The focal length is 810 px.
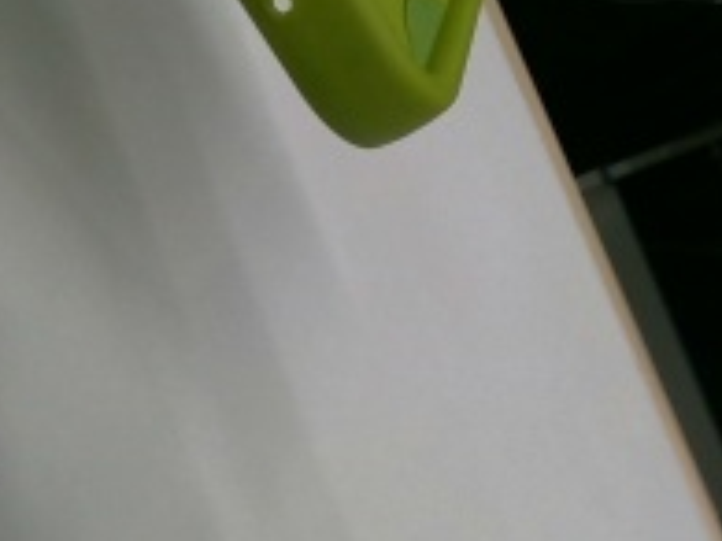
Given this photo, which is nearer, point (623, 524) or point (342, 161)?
point (342, 161)

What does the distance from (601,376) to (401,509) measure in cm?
17.7

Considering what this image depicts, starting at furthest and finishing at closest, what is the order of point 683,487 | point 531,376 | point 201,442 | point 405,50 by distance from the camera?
point 683,487 → point 531,376 → point 201,442 → point 405,50

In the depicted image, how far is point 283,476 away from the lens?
0.596 feet

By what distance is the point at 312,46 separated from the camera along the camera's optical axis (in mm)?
108

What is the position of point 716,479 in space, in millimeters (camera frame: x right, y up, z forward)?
(713, -422, 1710)

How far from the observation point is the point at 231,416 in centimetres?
17.5

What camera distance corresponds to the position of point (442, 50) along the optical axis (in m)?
0.126

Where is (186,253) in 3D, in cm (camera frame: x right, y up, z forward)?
(-4.0, 0.4, 18.0)

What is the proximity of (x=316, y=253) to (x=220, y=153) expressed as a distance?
0.039 metres

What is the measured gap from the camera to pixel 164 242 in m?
0.175

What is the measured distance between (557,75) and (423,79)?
1476mm

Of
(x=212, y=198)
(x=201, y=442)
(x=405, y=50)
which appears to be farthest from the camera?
(x=212, y=198)

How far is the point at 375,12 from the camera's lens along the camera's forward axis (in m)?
0.109

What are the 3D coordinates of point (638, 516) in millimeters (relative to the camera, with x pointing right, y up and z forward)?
(112, -101, 343)

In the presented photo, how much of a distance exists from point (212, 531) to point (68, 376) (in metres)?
0.044

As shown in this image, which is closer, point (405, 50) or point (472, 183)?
point (405, 50)

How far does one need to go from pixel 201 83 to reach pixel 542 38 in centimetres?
136.4

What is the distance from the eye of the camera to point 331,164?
0.794ft

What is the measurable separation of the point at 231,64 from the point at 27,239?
0.302 ft

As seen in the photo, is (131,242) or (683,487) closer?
(131,242)

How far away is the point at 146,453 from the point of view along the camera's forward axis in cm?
15.3

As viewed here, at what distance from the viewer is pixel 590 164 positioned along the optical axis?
163.4cm
